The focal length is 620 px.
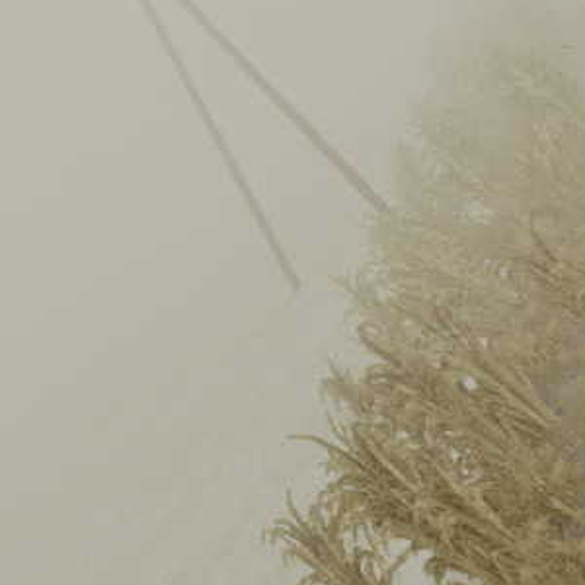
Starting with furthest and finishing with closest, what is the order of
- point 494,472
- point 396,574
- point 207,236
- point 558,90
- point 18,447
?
1. point 207,236
2. point 18,447
3. point 558,90
4. point 396,574
5. point 494,472

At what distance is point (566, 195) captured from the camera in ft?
31.1

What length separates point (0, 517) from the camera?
24.4 m

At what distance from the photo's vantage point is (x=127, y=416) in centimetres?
2321

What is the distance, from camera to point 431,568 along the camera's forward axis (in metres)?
5.10

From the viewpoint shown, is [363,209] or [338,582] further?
[363,209]

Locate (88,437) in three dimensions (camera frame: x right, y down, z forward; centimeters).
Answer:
(-821, 566, 2503)

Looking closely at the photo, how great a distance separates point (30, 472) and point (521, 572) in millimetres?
27229

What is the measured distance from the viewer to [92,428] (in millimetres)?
26112

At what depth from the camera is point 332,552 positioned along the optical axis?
6676mm

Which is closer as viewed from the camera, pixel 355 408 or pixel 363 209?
pixel 355 408

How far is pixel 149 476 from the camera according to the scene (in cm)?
1639

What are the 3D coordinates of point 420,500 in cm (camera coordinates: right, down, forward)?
(83, 141, 502)

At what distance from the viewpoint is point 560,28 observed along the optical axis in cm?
1692

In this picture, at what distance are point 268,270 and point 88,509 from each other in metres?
12.3

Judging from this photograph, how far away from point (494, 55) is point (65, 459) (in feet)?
68.4

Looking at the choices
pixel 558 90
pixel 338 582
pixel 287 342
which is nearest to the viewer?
pixel 338 582

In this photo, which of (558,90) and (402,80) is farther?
(402,80)

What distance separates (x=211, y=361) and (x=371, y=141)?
61.1ft
